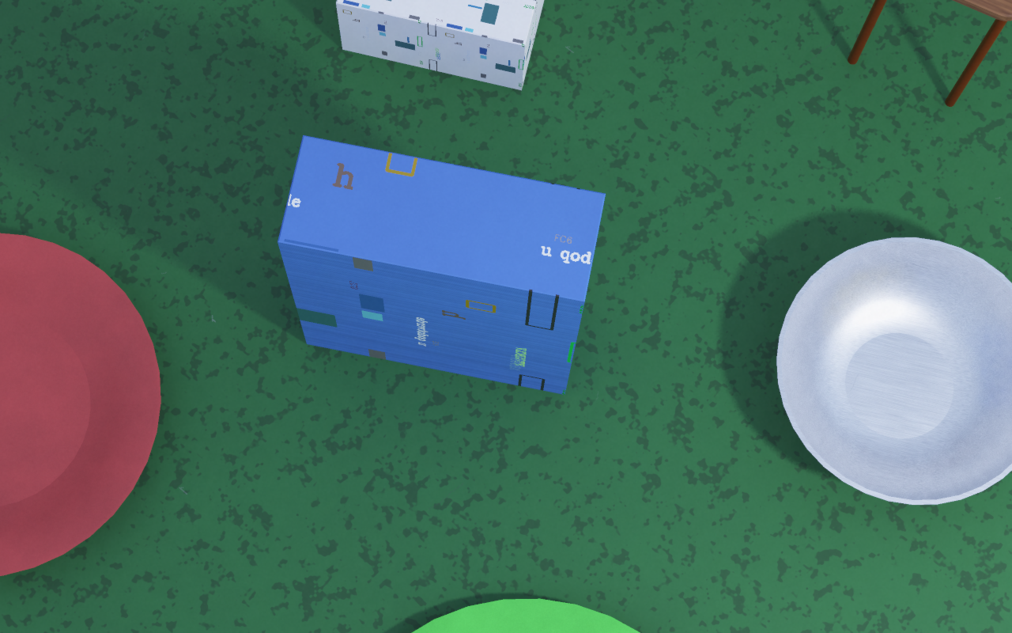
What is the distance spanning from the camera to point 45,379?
4.304ft

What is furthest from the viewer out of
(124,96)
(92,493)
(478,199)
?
(124,96)

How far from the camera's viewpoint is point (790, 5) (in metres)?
1.398

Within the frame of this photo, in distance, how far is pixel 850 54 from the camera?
1.378m

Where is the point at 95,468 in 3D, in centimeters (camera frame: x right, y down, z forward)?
(-26.1, 9.6, 129.1)

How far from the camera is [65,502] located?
4.215 ft

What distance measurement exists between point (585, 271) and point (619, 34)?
32.6 centimetres

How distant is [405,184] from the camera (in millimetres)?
1123

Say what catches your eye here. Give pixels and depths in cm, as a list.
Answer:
- bowl (903, 370): 132.6 cm

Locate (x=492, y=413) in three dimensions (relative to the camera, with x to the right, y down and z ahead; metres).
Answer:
(-0.009, 0.063, 1.316)

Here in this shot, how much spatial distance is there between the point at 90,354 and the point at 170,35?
23.0 cm

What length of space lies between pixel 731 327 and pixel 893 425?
12.2 centimetres

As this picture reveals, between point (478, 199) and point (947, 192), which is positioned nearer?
point (478, 199)

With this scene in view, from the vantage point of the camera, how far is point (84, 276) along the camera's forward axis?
1.314m

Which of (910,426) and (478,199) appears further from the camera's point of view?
(910,426)

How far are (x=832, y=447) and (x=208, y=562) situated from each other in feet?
1.324

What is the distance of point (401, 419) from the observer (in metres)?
1.314

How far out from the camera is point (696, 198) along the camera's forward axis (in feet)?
4.458
